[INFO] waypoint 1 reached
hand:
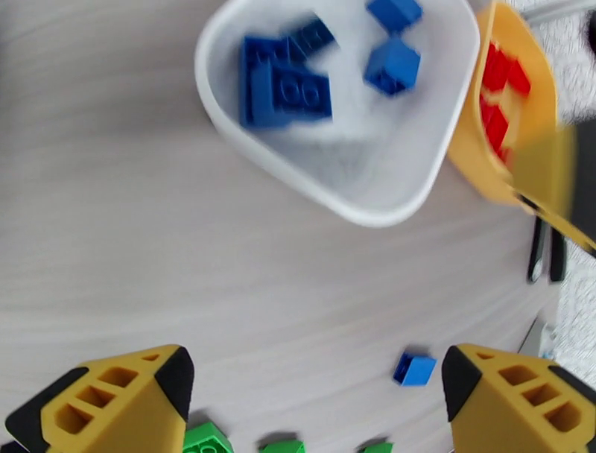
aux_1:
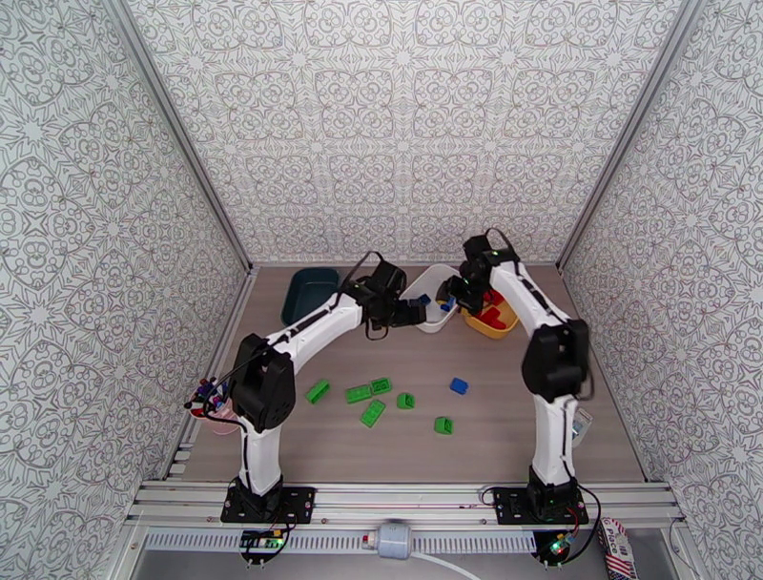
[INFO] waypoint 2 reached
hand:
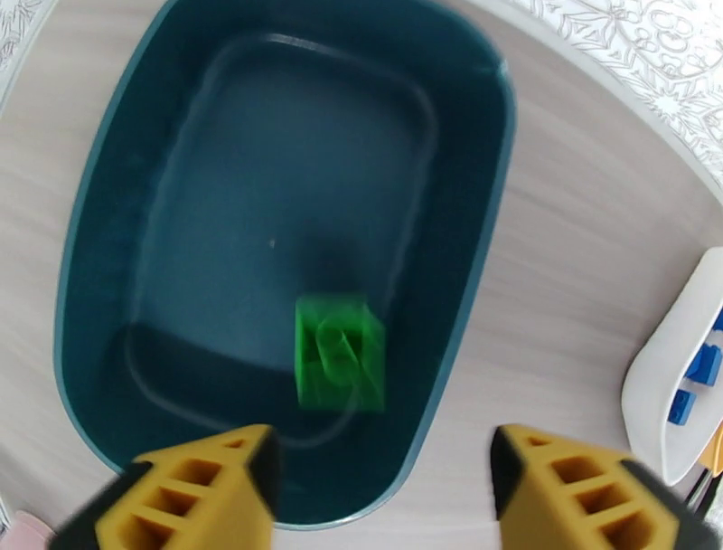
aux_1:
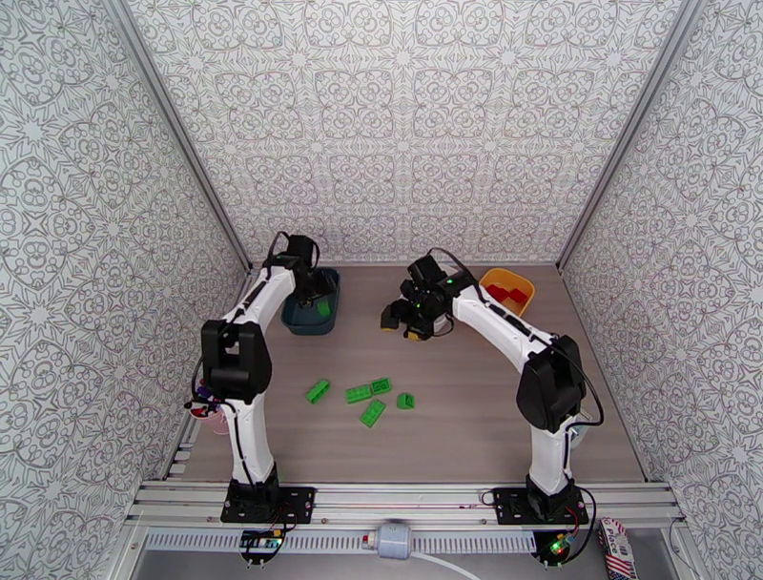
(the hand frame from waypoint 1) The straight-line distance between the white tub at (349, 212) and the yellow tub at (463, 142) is 14.7 cm.
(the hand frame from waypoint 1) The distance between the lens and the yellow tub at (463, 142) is 23.8 cm.
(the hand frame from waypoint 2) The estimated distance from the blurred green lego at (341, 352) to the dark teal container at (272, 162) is 9.8 cm.
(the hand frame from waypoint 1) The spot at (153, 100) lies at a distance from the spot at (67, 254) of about 11.9 cm.
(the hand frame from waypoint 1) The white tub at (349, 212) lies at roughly 16.3 cm from the camera.
